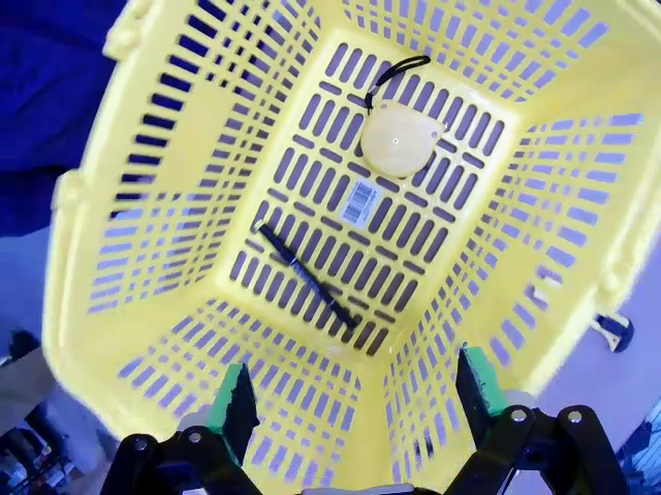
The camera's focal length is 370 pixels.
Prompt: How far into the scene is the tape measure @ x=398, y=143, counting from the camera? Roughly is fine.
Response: 285 mm

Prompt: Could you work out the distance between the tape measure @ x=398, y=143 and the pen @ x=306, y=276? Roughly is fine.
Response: 141 mm

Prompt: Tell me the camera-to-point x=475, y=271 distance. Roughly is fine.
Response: 256 mm

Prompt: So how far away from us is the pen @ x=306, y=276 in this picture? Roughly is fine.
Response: 335 mm

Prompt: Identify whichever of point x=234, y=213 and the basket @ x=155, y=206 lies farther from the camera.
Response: point x=234, y=213

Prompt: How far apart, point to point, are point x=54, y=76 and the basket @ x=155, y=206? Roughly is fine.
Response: 171 mm

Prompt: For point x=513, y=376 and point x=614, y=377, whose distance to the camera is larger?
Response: point x=614, y=377

